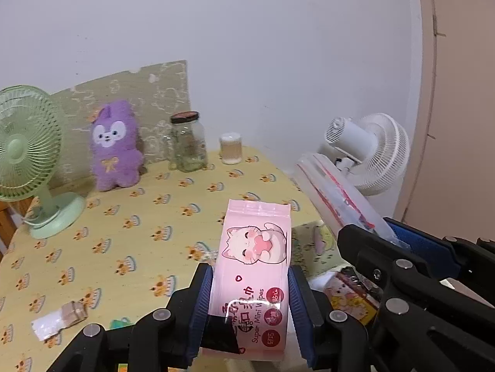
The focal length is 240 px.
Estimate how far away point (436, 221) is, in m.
0.914
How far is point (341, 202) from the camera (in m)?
0.139
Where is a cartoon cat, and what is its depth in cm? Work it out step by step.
Location: (249, 244)
Edges: (227, 244), (286, 242)
Apparent size = √((286 − 227)² + (244 − 242)²) = 59 px
Physical size ≈ 3.2 cm
Depth = focal length × physical size / apparent size = 240 × 3.2 / 59 = 13.0 cm
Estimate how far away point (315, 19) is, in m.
0.571
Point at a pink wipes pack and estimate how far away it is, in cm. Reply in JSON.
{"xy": [249, 282], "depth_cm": 11.4}
